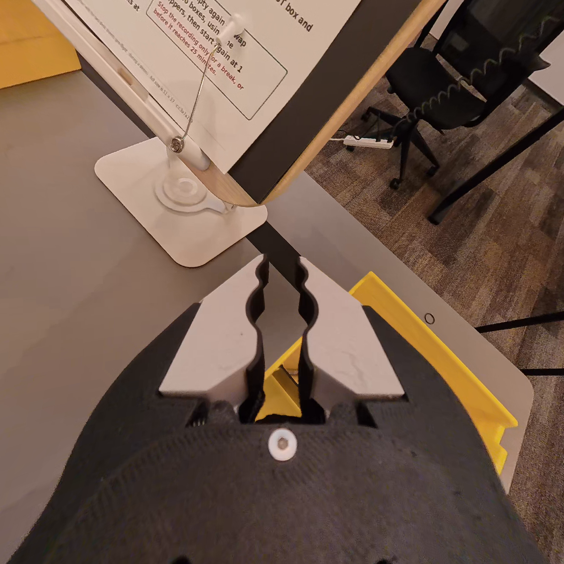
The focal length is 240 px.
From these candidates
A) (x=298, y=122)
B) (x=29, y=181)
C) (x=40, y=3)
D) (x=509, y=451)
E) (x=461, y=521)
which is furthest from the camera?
(x=509, y=451)

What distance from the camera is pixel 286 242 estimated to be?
0.380 metres

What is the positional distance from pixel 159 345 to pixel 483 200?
7.741 feet

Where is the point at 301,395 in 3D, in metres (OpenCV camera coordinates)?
(0.022, 0.129, 0.270)

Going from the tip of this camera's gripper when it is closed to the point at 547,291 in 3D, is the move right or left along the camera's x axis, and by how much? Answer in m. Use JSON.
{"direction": "right", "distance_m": 1.754}

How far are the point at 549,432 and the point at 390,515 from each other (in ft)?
6.190

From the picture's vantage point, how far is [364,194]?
1482 millimetres

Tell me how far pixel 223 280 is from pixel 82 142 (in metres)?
0.304

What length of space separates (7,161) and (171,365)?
18.12 inches

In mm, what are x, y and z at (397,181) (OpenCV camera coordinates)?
(741, -643, 1517)

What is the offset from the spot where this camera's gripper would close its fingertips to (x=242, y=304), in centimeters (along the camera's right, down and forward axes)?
(-1.6, 2.4, -5.8)

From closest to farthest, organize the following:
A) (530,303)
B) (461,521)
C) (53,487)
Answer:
(461,521), (53,487), (530,303)

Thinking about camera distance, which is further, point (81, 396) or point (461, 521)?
point (81, 396)

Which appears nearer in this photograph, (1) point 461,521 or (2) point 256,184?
(1) point 461,521

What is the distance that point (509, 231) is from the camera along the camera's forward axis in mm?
1695

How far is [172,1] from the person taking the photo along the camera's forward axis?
178 mm

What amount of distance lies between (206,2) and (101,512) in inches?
10.83

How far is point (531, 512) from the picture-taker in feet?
3.353

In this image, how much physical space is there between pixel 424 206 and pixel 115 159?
1.734 meters

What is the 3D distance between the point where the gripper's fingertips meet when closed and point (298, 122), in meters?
0.097

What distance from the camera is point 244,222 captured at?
37.1 centimetres

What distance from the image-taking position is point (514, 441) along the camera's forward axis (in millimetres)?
346

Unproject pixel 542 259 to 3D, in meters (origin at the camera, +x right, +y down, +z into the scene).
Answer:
(1.838, -0.161, 1.668)

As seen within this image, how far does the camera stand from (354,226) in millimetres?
428

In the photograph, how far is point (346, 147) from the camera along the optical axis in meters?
1.600

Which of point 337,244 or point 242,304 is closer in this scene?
point 242,304

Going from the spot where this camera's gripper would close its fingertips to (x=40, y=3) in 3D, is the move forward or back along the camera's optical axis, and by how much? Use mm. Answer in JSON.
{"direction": "forward", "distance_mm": 41}
